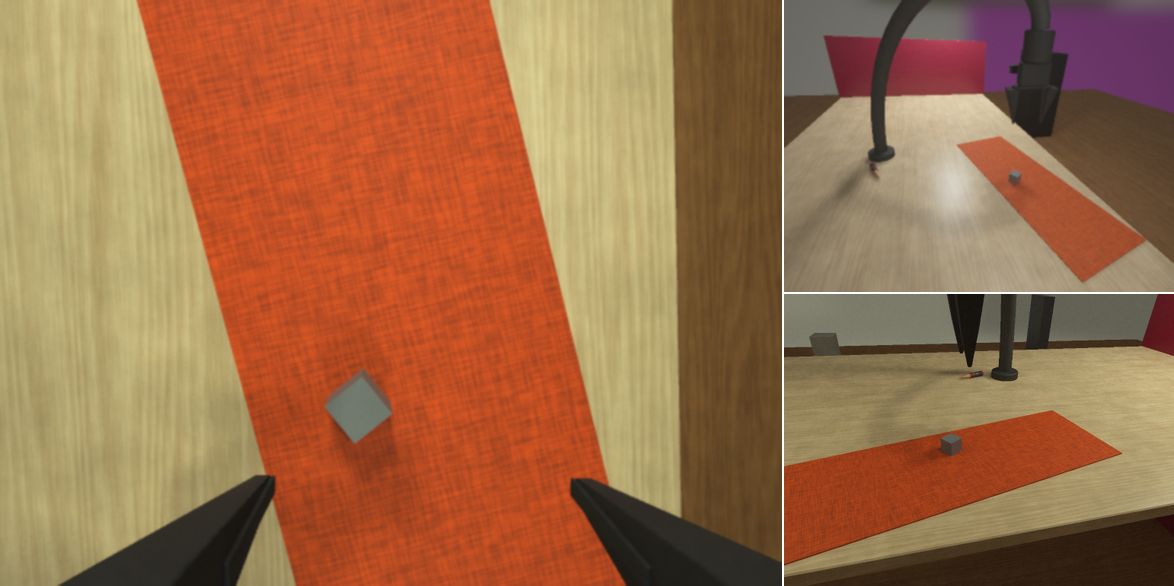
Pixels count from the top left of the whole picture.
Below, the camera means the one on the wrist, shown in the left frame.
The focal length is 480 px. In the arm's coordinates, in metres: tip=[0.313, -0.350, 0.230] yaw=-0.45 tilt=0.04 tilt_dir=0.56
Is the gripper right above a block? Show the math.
Block: pixel (358, 406)
Spot straight below the gripper: (396, 364)
Error right in the picture ≈ -0.024 m
Error up in the picture ≈ -0.020 m
Picture right, in the arm's axes = (cos(yaw), sin(yaw)) = (cos(-0.45), sin(-0.45)) = (0.900, -0.435)
Picture up, in the arm's axes = (-sin(yaw), cos(yaw)) = (0.435, 0.900)
Move = error right × picture right + error up × picture up = -0.024 × (0.900, -0.435) + (-0.020) × (0.435, 0.900) = (-0.030, -0.008) m
New position = tip + move = (0.313, -0.350) + (-0.030, -0.008) = (0.283, -0.358) m
Length of the move = √((-0.030)² + (-0.008)²) = 0.031 m
Lined up (within 0.02 m)? 0.031 ≥ 0.02, so no
